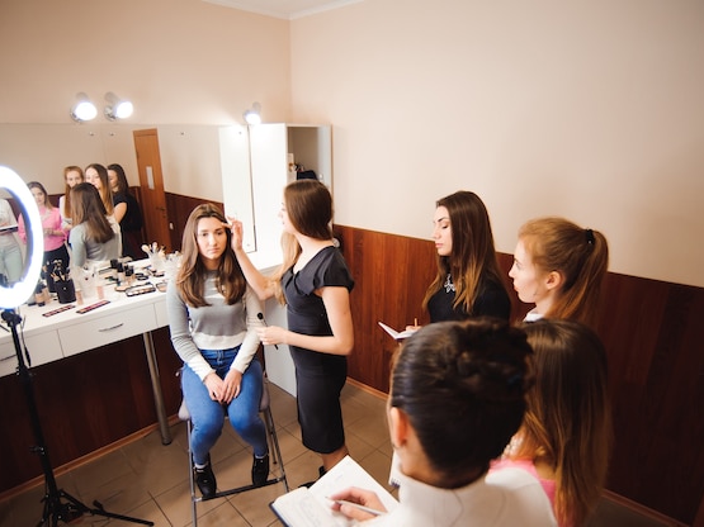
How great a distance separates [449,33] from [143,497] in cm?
292

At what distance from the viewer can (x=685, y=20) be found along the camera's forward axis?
1572 millimetres

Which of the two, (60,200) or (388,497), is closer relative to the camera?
(388,497)

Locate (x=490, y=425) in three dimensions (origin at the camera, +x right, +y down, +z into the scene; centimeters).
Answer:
(20, 24, 60)

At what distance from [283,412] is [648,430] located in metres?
2.03

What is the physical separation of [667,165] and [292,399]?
2491 mm

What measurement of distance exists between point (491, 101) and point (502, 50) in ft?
0.78

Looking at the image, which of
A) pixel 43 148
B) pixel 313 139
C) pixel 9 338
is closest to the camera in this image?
pixel 9 338

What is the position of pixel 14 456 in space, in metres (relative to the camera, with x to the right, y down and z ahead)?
(-1.76, 1.01, 2.01)

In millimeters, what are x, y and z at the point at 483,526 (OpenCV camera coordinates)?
(216, 433, 669)

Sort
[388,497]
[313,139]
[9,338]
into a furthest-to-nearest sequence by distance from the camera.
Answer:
[313,139]
[9,338]
[388,497]

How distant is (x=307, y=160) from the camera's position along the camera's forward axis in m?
2.99

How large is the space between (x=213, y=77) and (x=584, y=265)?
2440 mm

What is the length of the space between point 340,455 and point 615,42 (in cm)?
210

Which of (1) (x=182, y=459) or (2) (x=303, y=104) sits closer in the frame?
(1) (x=182, y=459)

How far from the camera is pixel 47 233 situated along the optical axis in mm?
2031

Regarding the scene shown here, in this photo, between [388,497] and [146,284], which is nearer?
[388,497]

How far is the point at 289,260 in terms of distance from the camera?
173cm

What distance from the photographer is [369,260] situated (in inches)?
111

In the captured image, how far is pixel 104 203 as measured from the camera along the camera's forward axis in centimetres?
222

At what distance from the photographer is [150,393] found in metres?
2.49

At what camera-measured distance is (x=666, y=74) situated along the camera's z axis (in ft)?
5.36

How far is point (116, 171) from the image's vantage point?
2.26m
